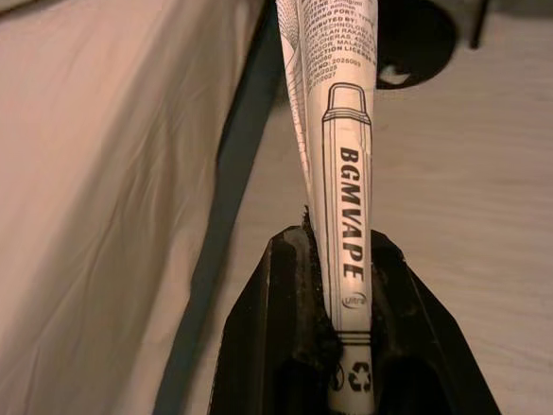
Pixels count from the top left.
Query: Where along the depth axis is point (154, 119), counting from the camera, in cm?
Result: 44.7
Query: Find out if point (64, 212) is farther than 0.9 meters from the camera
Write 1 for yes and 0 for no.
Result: 0
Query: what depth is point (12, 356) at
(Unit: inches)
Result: 13.1
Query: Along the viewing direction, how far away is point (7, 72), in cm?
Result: 45.4
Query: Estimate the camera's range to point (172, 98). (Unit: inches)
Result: 18.5
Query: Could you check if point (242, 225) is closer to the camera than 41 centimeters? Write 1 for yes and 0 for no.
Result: 0
